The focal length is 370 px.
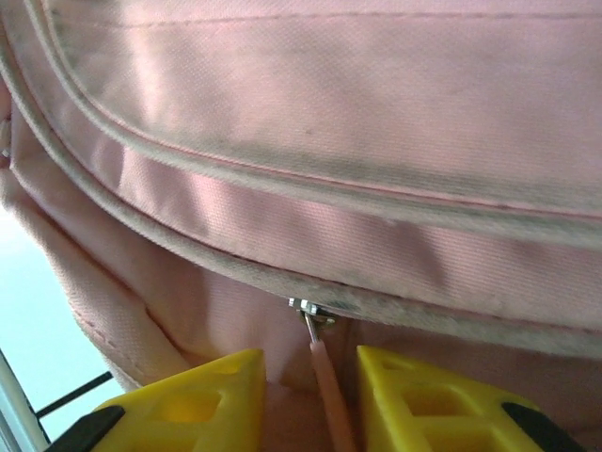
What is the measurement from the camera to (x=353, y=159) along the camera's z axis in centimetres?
8.5

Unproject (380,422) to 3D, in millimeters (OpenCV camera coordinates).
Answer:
(14, 34, 65)

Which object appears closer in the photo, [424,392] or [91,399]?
[424,392]

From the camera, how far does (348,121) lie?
0.086 metres

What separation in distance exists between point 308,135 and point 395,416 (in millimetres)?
61

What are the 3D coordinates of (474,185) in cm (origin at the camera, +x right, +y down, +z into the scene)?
(3.7, -0.9, 7.8)

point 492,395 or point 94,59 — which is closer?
point 492,395

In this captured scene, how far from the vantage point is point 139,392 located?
6.9cm

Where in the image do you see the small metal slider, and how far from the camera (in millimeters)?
(313, 309), 92 millimeters

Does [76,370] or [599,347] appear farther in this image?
[76,370]

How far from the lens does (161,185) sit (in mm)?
106

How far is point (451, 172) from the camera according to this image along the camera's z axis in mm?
79

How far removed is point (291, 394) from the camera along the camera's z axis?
0.100 m

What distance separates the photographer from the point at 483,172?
0.256 feet

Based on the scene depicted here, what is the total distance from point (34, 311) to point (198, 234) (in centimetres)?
14.0

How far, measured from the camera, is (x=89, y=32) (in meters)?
0.115

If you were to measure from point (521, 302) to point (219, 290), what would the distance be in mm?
78
